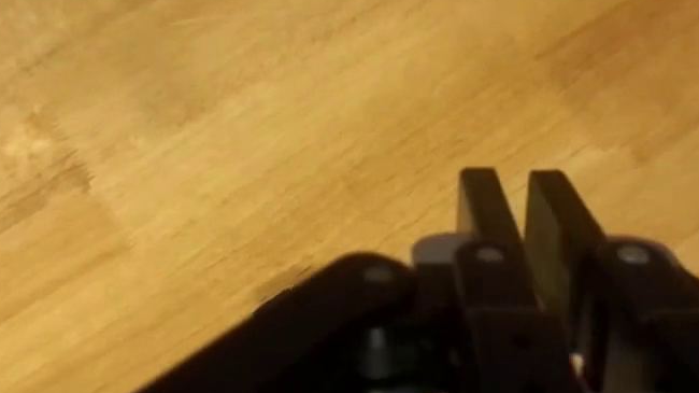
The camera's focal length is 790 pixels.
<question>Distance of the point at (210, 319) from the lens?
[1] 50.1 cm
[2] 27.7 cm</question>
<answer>1</answer>
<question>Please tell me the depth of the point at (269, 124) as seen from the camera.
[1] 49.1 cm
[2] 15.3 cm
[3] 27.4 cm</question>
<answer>1</answer>
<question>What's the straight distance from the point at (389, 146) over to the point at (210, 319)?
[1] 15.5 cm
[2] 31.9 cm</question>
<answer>1</answer>
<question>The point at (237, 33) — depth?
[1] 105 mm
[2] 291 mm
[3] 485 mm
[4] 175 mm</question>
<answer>3</answer>
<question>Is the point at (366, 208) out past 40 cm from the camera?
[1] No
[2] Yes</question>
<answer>2</answer>
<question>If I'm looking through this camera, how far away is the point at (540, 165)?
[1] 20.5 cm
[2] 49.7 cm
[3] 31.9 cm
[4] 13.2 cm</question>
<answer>2</answer>
